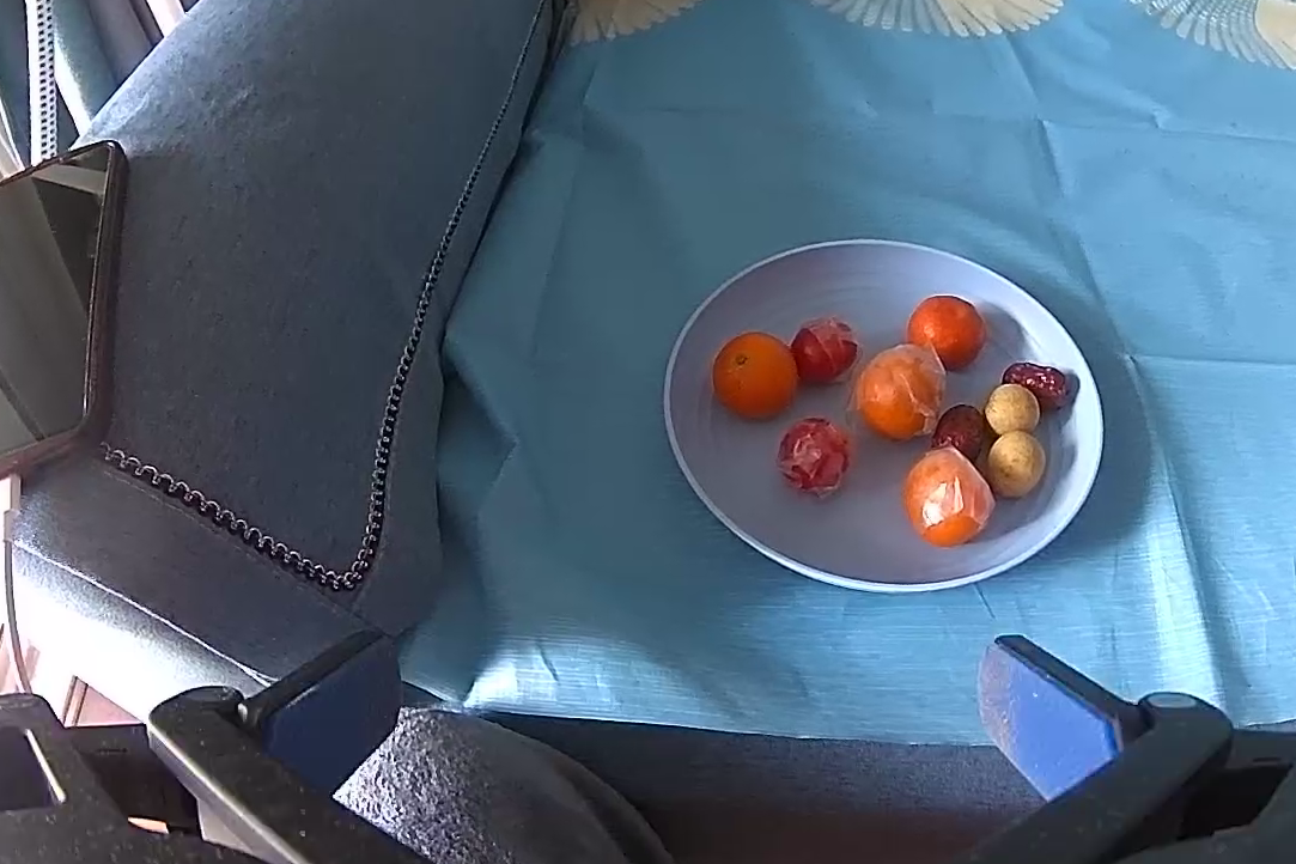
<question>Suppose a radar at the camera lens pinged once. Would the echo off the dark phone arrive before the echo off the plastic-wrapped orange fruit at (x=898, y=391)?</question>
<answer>yes</answer>
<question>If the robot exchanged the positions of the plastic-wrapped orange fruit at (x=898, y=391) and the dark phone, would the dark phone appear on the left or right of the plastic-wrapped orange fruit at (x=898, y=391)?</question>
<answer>right</answer>
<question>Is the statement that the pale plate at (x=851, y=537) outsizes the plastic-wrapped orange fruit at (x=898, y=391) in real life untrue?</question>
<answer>no</answer>
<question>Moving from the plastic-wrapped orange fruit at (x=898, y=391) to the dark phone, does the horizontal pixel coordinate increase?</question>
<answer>no</answer>
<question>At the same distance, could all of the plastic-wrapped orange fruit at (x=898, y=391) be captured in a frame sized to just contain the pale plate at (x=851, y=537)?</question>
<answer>yes</answer>
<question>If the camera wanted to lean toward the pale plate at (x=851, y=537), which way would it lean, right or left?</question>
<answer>right</answer>
